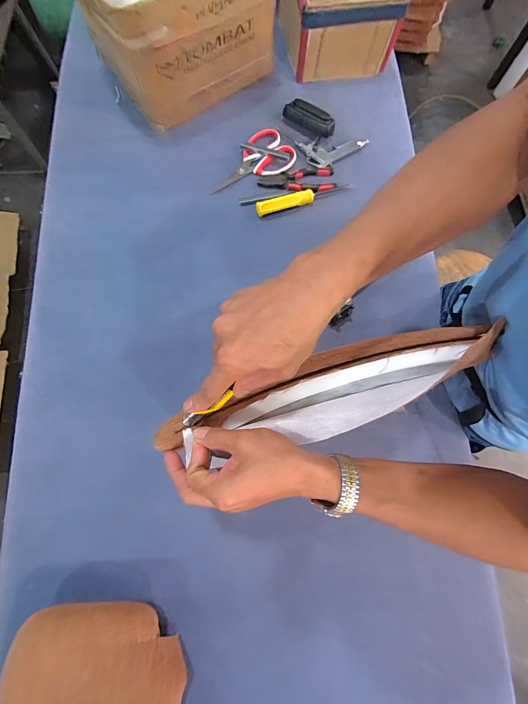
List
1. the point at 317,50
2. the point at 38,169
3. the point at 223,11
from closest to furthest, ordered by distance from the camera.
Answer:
the point at 223,11 < the point at 317,50 < the point at 38,169

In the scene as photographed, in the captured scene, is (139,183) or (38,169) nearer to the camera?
(139,183)

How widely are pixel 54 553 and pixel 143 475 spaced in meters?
0.168

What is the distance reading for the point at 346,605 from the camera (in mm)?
451

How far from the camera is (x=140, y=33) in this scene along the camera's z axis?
0.512 m

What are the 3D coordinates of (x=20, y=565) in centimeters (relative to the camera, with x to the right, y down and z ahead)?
(-37.5, 33.0, 47.5)

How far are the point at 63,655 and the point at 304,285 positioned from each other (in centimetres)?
53.1

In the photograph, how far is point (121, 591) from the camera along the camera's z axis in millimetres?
451

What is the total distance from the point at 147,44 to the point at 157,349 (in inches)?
19.56

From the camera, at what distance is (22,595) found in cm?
46.3

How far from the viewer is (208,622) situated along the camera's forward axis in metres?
0.436

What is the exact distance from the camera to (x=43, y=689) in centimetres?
36.7

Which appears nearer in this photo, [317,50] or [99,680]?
[99,680]

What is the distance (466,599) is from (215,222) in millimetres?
772

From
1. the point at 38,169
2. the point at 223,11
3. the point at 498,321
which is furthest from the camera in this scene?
the point at 38,169

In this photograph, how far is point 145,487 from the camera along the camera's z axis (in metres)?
0.495

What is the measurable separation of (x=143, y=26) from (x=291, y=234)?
38.3cm

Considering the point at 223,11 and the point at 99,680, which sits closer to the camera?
the point at 99,680

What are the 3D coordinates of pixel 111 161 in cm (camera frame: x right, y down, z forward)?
(-31.8, -39.8, 67.0)

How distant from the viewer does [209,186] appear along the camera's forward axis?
2.137ft

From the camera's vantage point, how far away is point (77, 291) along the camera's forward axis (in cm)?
58.8

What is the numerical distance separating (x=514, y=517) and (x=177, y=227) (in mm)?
653

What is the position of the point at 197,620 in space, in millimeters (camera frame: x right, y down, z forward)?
(-96, 389, 436)
